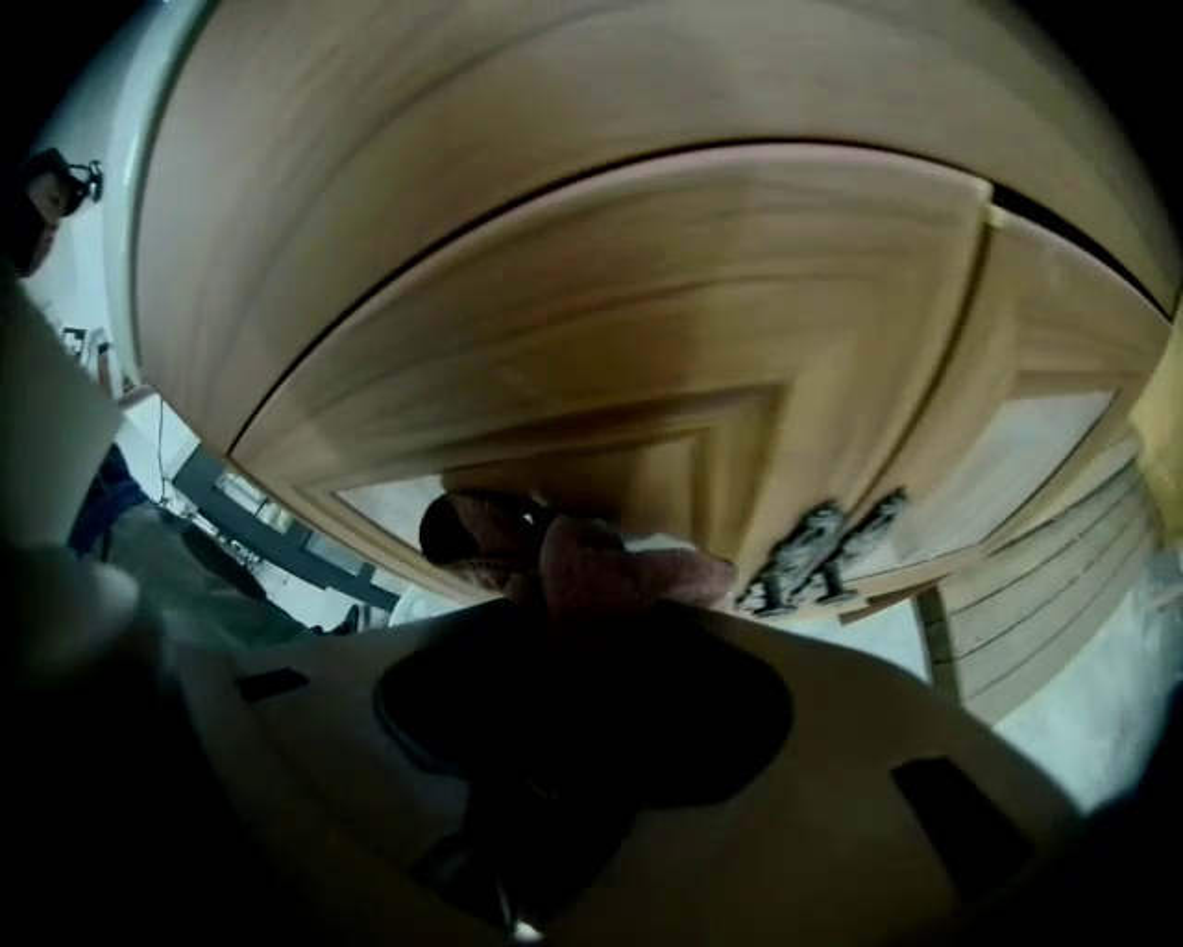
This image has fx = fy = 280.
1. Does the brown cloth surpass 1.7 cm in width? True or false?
True
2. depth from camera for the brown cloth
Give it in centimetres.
9.3 cm
